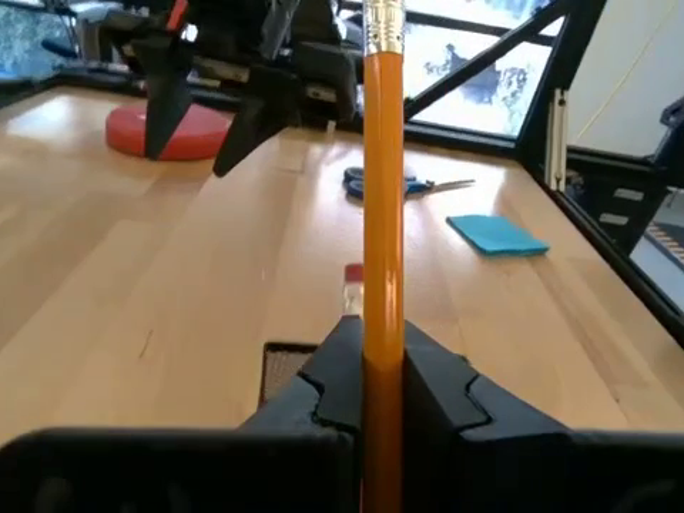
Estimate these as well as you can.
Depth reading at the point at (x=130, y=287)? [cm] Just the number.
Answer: 32.1
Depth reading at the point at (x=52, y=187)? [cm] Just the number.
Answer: 41.9
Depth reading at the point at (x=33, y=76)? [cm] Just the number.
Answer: 63.8
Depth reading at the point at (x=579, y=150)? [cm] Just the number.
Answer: 77.5
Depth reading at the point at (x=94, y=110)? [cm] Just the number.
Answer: 62.0
